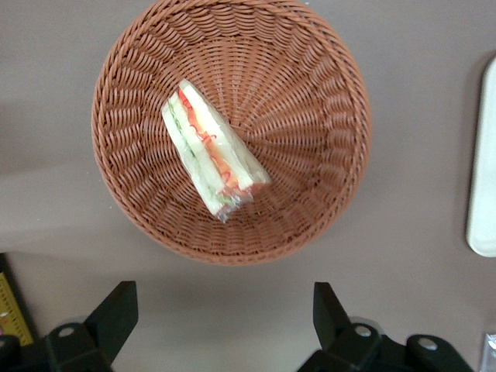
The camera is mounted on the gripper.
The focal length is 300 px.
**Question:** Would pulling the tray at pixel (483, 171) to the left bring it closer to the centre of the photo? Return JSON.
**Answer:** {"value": "yes"}

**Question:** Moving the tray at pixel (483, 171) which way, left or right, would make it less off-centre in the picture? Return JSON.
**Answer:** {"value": "left"}

